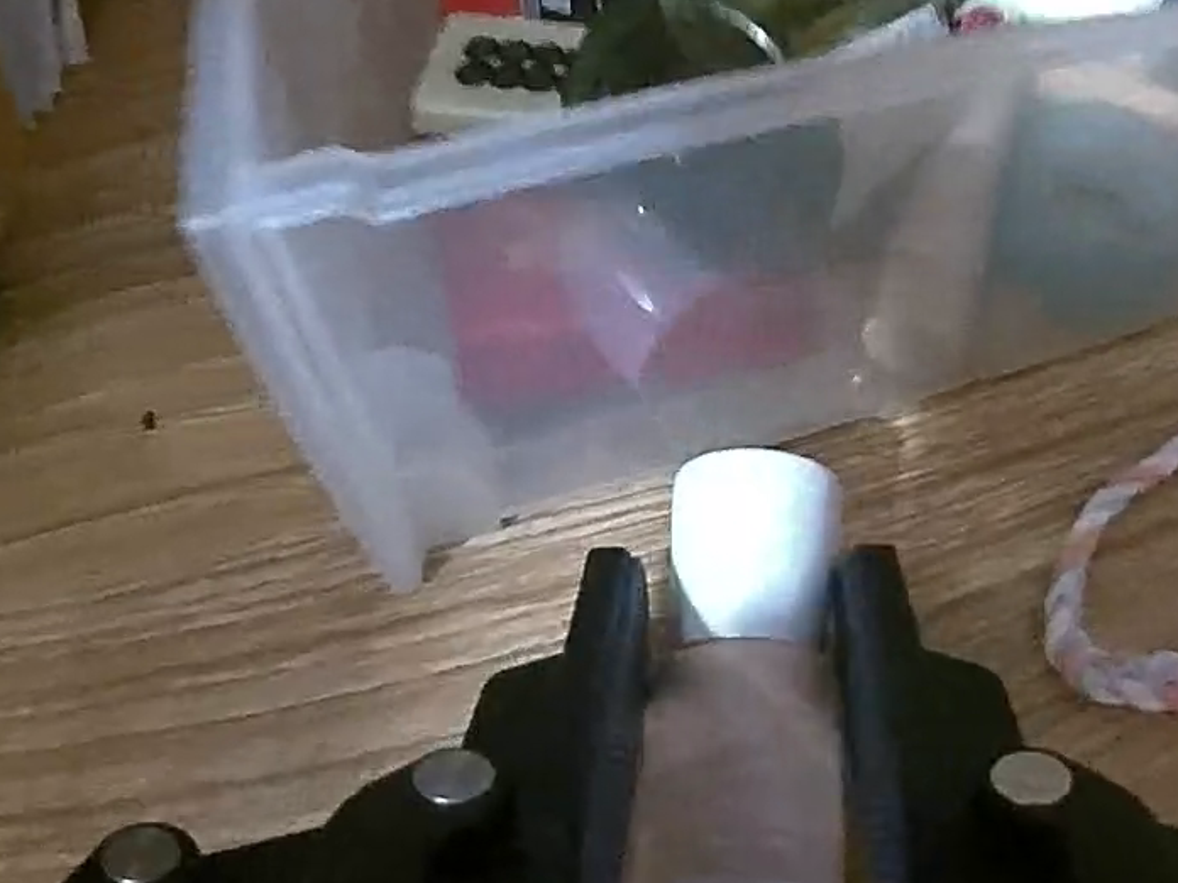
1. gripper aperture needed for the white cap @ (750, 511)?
2.0 cm
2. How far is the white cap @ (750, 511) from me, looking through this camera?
12.3 cm
